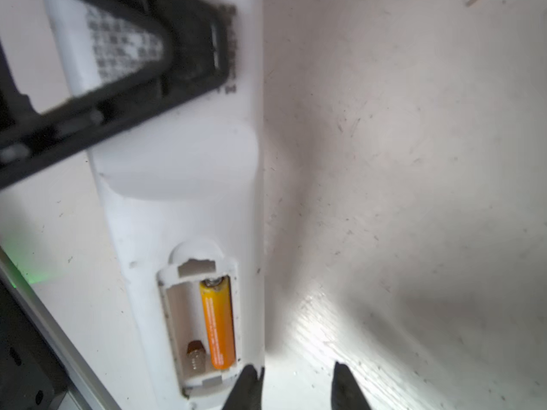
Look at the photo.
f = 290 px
measured depth of the seated battery @ (218,323): 11.2 cm
the spot at pixel (511,196) depth value: 11.2 cm
Distance (the seated battery @ (218,323), the spot at pixel (114,40)): 9.0 cm
the spot at pixel (172,384) camera range: 11.8 cm
depth at the spot at pixel (221,68): 7.1 cm
viewer distance to the spot at pixel (114,40): 6.8 cm
estimated depth of the spot at pixel (432,78): 12.6 cm
depth at the spot at pixel (184,282): 10.8 cm
